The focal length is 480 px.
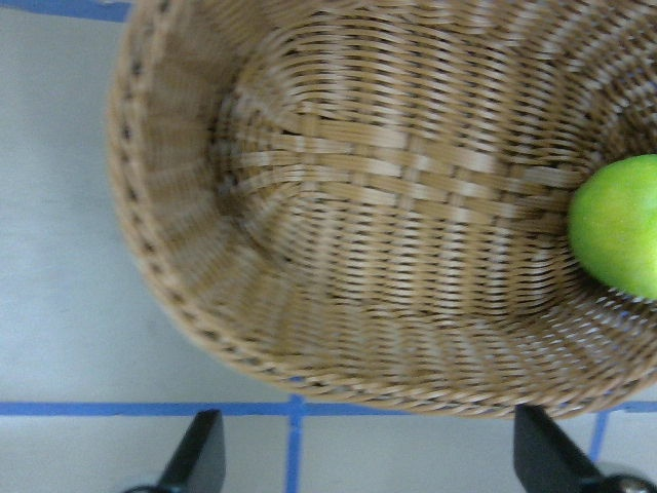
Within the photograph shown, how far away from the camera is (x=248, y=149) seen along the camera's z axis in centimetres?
26.4

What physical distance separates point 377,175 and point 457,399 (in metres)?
0.132

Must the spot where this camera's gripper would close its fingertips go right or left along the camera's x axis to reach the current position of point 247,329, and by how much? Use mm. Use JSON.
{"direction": "left", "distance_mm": 53}

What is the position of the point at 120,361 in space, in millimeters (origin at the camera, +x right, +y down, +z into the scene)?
(-129, 70, 293)

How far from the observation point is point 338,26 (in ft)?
0.839

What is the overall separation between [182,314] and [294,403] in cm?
13.3

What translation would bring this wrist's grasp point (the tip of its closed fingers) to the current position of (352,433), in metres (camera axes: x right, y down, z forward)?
(0.004, 0.072, 0.172)

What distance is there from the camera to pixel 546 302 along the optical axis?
318 millimetres

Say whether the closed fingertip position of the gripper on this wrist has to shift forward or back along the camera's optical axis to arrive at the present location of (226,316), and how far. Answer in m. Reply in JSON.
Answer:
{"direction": "forward", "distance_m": 0.070}

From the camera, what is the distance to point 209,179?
0.263 meters

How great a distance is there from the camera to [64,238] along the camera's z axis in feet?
0.883

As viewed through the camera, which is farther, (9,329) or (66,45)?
(9,329)

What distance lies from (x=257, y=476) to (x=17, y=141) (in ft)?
0.842

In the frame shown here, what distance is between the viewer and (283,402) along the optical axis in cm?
31.8

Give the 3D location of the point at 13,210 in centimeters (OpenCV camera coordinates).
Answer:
(-17.4, -2.1, 26.1)

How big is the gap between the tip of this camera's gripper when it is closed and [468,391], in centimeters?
11.8

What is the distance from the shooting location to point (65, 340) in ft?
0.936

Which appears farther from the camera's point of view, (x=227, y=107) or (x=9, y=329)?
(x=9, y=329)

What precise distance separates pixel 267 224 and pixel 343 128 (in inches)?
2.73

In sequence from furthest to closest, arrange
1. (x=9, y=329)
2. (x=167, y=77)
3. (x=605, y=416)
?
(x=605, y=416) > (x=9, y=329) > (x=167, y=77)

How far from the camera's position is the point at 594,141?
0.298m

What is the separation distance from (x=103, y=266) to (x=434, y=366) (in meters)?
0.199

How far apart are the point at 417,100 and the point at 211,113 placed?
0.114 m

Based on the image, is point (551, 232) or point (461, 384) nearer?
point (461, 384)

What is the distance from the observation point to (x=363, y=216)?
0.924ft

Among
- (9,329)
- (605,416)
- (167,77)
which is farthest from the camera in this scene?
(605,416)

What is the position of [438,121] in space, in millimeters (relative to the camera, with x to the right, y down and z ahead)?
(63, -73, 275)
